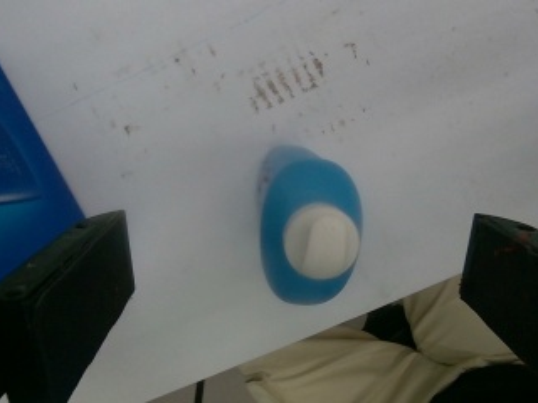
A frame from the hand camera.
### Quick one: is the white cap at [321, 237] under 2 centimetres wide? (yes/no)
No.

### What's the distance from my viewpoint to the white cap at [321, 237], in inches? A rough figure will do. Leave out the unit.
6

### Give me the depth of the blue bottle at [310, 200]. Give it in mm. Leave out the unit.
167

